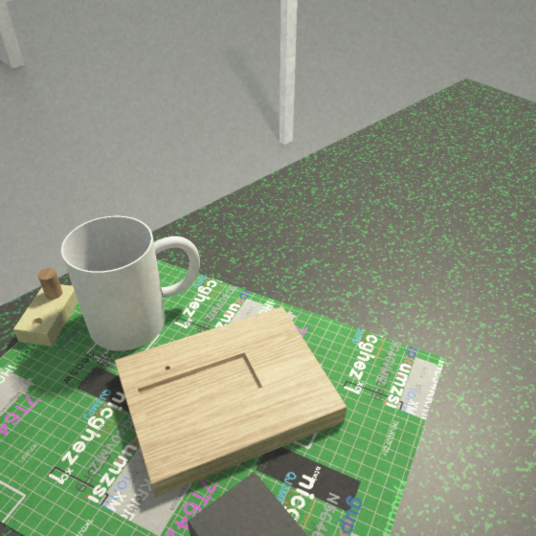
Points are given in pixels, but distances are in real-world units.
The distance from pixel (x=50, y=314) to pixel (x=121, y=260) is 0.082 m.
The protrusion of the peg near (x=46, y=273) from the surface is 0.026 m.
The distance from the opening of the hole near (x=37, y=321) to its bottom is 0.005 m.
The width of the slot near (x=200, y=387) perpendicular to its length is 0.040 m.
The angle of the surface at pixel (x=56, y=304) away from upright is 89 degrees.
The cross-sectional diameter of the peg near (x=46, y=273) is 0.017 m.
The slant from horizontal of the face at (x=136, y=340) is 89 degrees.
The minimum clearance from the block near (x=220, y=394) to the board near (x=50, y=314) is 0.076 m.
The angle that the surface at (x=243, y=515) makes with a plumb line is 90 degrees.
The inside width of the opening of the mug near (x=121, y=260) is 0.074 m.
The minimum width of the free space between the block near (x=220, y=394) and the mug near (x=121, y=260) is 0.023 m.
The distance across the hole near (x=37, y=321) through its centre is 0.010 m.
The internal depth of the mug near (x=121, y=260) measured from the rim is 0.096 m.
